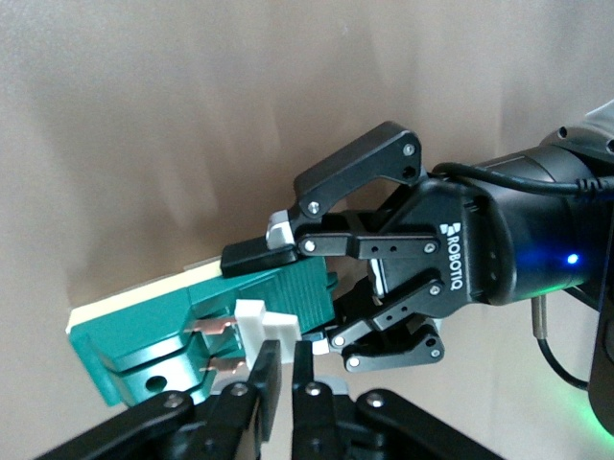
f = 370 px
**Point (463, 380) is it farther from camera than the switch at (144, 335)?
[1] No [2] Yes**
[2]

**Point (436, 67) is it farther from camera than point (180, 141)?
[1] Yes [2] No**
[1]

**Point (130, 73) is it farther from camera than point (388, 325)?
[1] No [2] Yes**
[1]

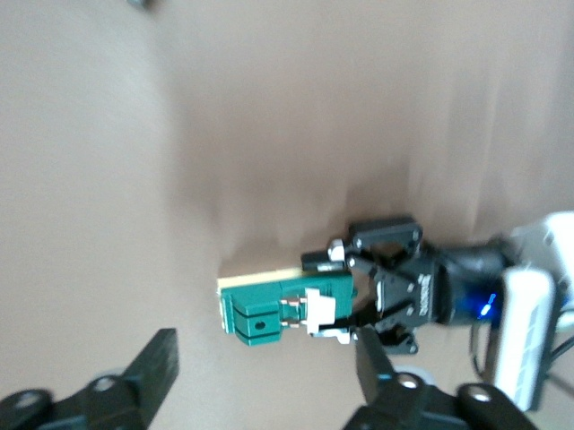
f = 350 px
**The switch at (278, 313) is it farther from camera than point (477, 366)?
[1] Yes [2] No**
[2]

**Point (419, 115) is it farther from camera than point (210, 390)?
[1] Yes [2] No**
[2]

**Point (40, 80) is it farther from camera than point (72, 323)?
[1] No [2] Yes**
[1]

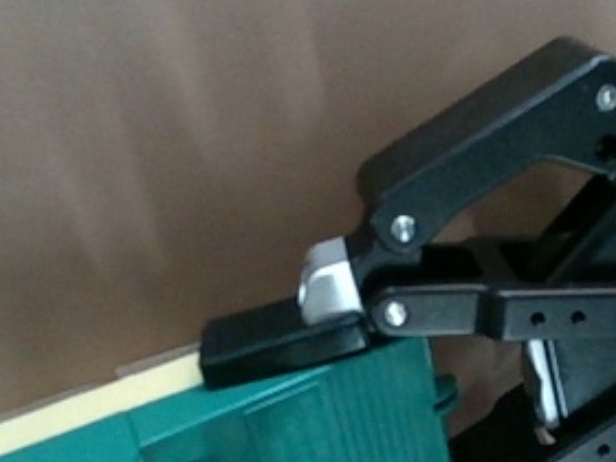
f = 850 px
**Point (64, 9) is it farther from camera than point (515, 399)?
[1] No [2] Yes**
[1]

